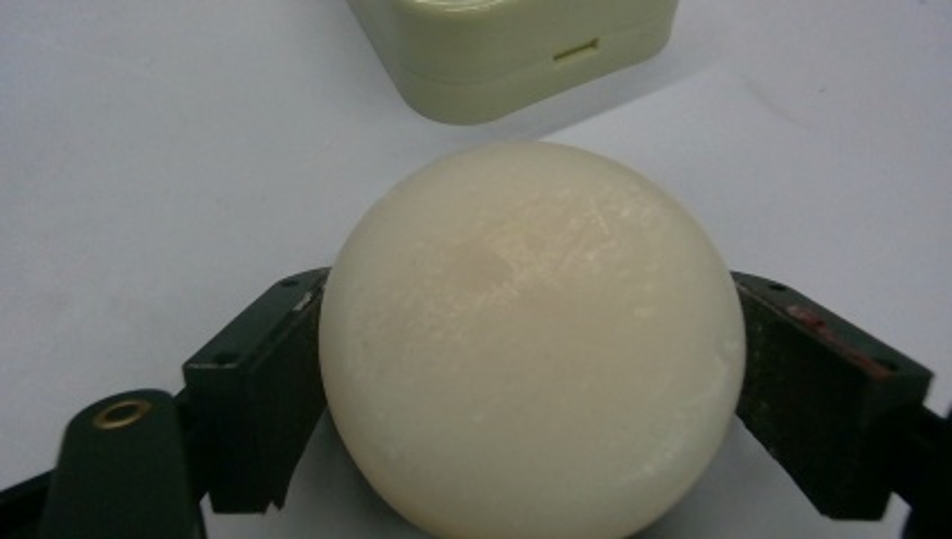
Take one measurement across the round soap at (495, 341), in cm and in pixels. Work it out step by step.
Actual size ~ 6.0 cm
Endpoints: (319, 341), (744, 341)
Apparent size = 744 - 319 = 425 px
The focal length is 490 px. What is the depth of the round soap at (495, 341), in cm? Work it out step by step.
Depth = focal length * actual size / apparent size = 490 * 6.0 / 425 = 6.9 cm
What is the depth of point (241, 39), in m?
0.152
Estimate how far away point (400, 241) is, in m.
0.073
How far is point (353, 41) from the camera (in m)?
0.150
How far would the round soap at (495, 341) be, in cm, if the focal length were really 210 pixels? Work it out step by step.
Depth = focal length * actual size / apparent size = 210 * 6.0 / 425 = 3.0 cm
